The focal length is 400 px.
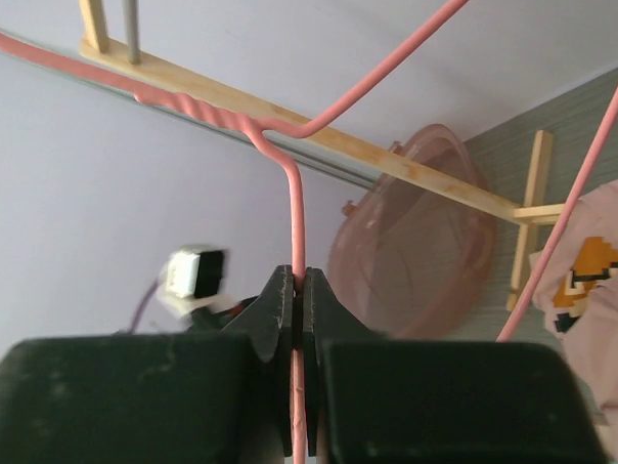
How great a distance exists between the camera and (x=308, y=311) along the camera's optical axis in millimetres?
99

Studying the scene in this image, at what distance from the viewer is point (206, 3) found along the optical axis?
584 millimetres

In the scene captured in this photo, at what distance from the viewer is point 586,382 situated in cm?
42.3

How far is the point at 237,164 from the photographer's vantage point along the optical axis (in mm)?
889

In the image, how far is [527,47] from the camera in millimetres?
540

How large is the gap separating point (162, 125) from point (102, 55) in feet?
1.602

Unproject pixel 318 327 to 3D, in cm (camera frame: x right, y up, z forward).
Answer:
(0.2, -2.1, 8.8)

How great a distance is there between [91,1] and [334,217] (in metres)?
0.715

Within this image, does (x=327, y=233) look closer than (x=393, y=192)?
No

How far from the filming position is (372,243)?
92.2 centimetres

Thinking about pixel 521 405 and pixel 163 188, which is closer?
pixel 521 405

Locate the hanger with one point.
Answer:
[298,218]

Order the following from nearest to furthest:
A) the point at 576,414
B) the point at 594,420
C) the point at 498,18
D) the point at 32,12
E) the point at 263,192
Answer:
the point at 576,414 → the point at 594,420 → the point at 498,18 → the point at 32,12 → the point at 263,192

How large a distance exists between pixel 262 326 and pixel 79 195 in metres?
0.790

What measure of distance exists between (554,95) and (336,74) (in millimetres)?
342

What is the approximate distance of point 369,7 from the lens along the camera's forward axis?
0.532 meters

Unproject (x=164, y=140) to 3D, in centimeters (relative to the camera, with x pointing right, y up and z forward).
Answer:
(-30.3, 19.0, 83.3)

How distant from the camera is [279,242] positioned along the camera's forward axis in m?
0.895
